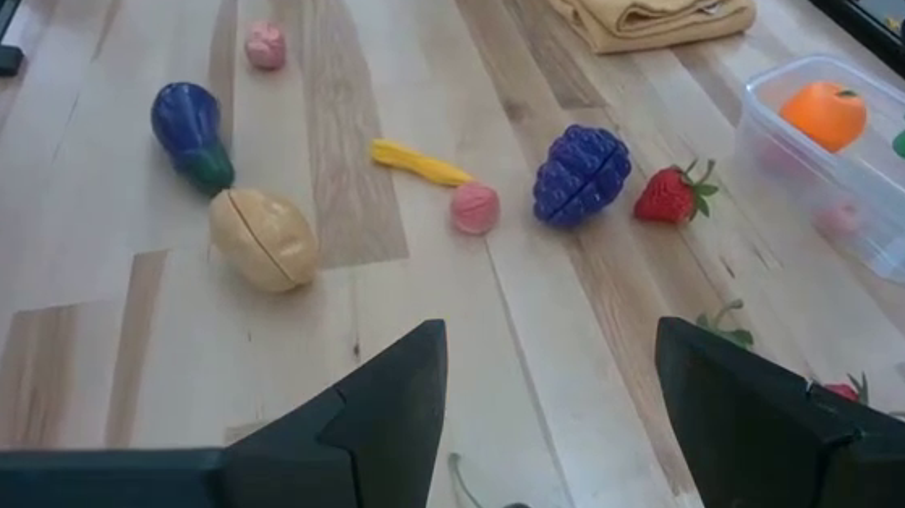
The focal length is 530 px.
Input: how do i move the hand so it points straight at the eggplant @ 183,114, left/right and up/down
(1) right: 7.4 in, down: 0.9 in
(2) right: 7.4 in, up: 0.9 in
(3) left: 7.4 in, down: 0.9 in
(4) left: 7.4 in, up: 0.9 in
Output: (4) left: 7.4 in, up: 0.9 in
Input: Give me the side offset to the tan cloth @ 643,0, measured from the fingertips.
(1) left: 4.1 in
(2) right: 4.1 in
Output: (2) right: 4.1 in
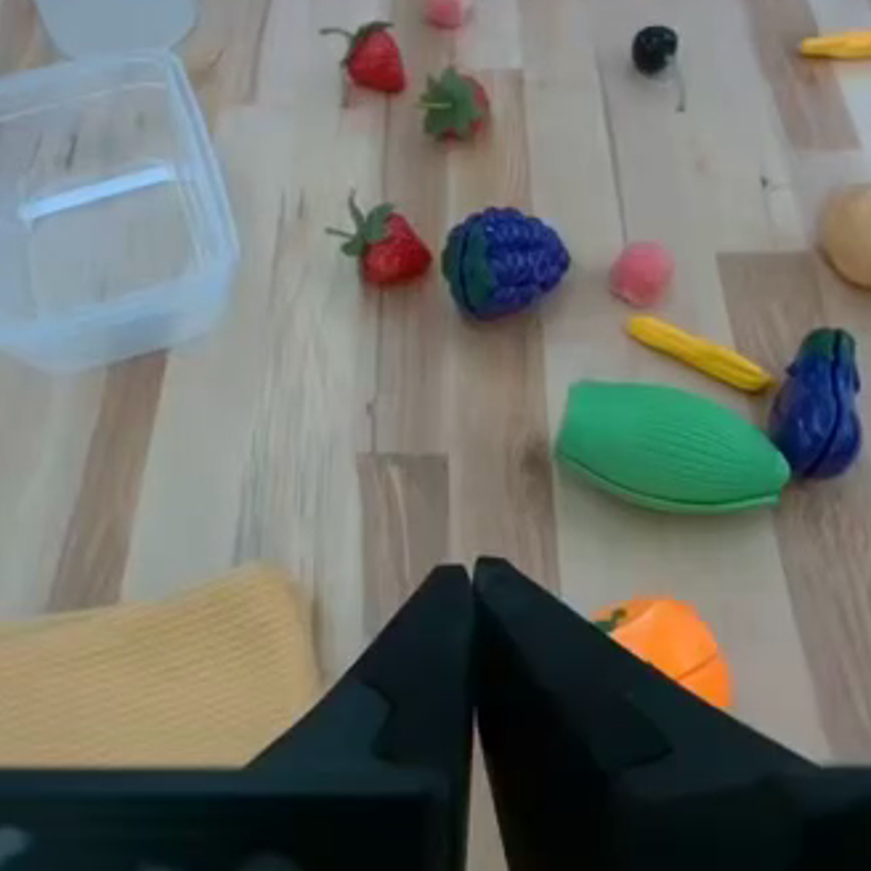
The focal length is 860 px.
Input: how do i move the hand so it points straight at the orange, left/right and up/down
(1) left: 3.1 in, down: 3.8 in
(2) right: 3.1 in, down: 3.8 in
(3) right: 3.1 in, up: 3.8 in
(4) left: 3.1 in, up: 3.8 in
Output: (2) right: 3.1 in, down: 3.8 in
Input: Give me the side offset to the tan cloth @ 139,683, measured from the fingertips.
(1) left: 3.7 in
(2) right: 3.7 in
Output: (1) left: 3.7 in
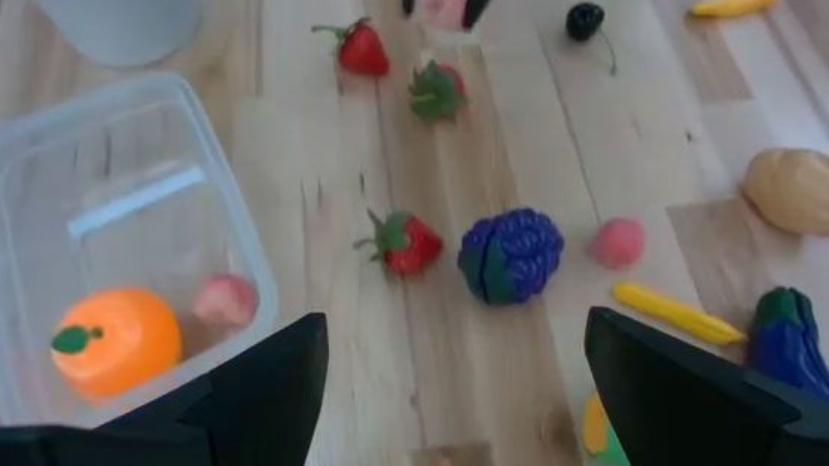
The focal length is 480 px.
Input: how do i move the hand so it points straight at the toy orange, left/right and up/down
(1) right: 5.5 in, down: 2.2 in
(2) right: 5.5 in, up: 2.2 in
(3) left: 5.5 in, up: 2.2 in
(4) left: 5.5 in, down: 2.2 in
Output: (4) left: 5.5 in, down: 2.2 in
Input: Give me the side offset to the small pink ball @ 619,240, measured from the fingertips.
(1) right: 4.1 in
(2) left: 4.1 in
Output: (1) right: 4.1 in
